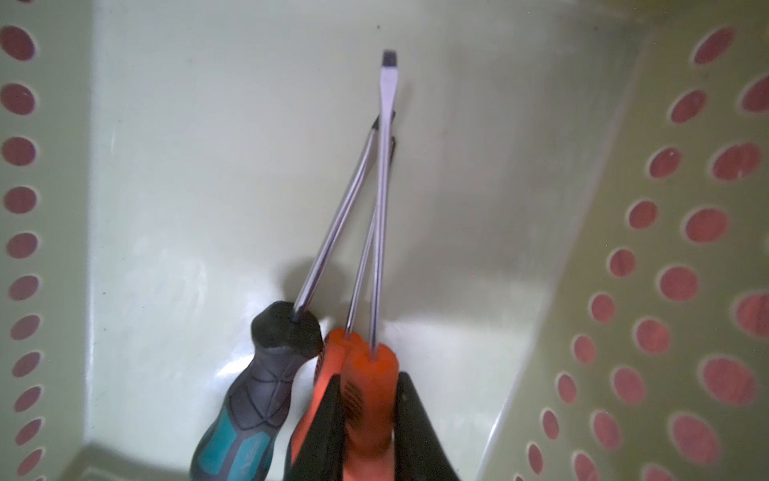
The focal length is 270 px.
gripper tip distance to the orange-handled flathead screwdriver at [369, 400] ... 0.02 metres
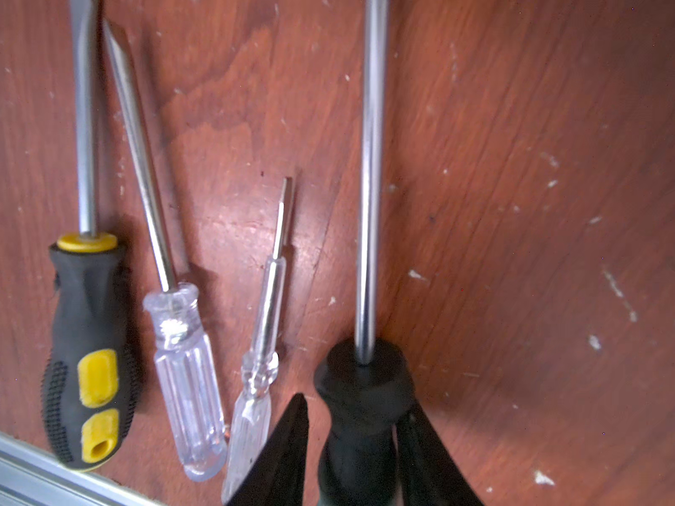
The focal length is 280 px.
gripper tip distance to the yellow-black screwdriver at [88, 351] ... 0.09 metres
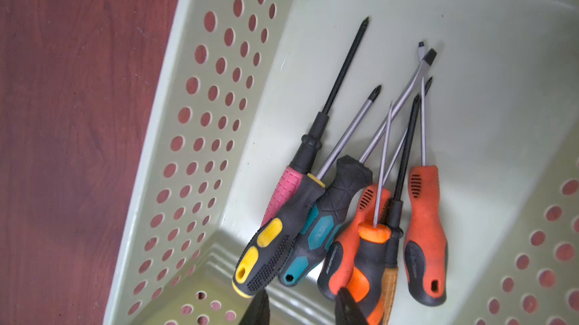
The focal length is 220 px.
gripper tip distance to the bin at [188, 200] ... 0.10 metres
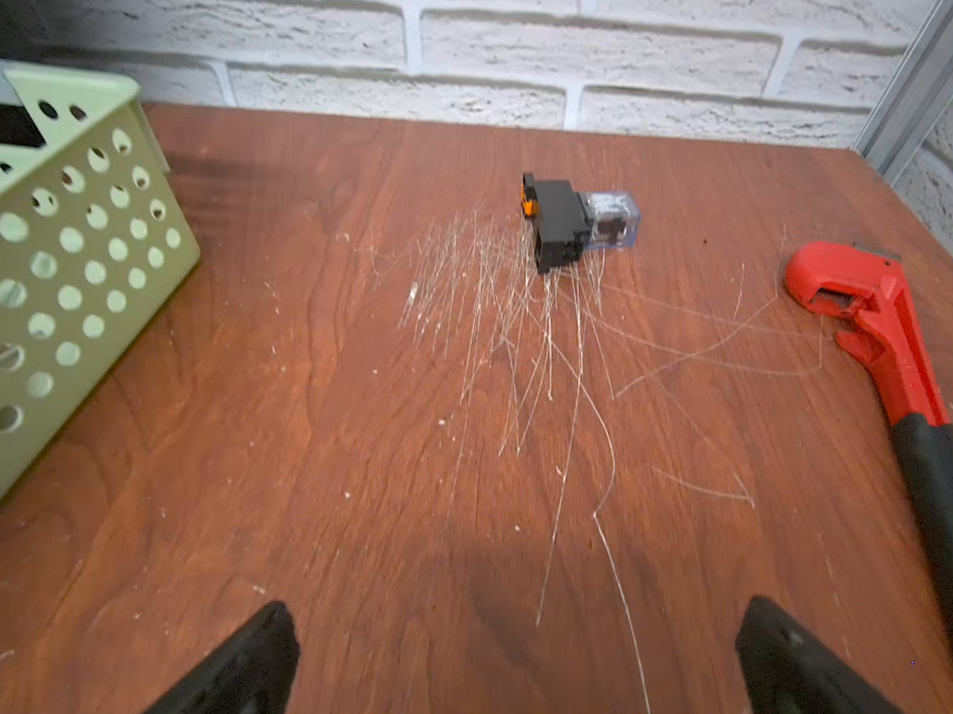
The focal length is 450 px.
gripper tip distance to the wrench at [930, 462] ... 0.19 metres
